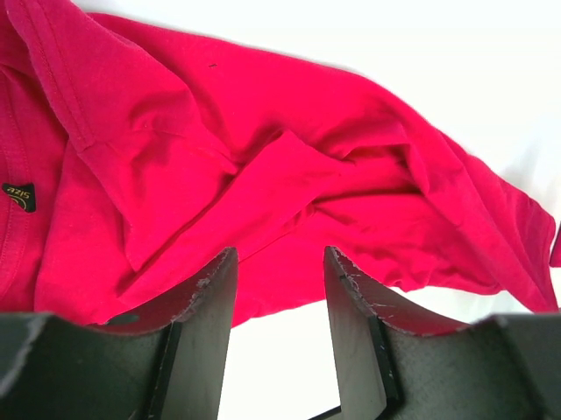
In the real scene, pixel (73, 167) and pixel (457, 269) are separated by 41 centimeters, point to point.
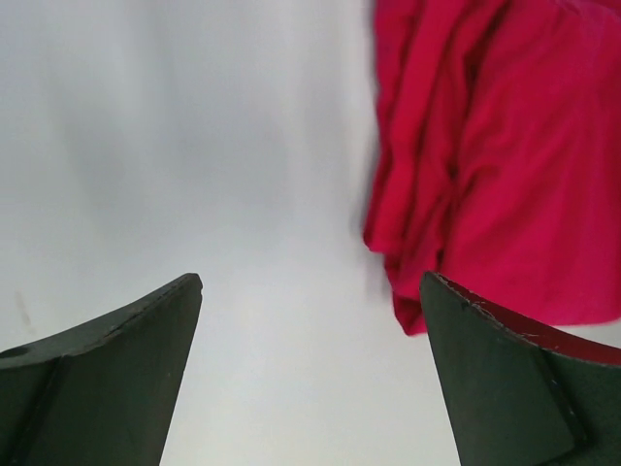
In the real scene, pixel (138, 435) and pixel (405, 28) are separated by 21 centimeters, point to point.
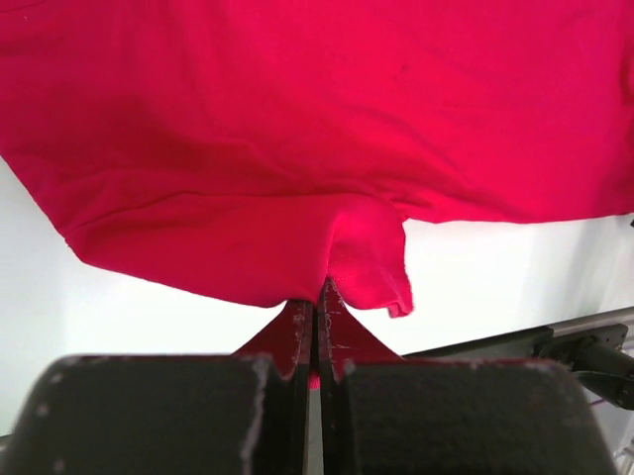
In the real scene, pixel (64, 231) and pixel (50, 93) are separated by 7 centimeters, point to point.
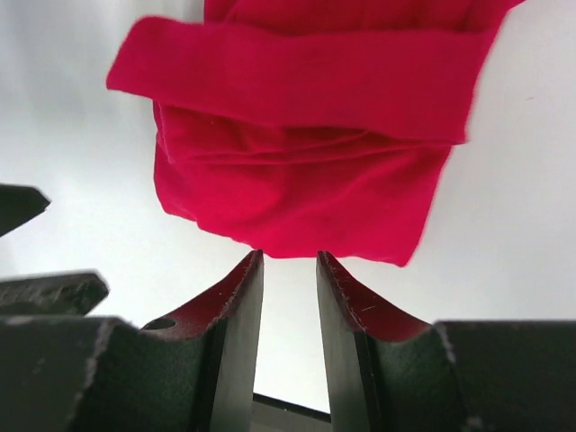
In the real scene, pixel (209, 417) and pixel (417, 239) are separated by 18 centimeters, point to point.
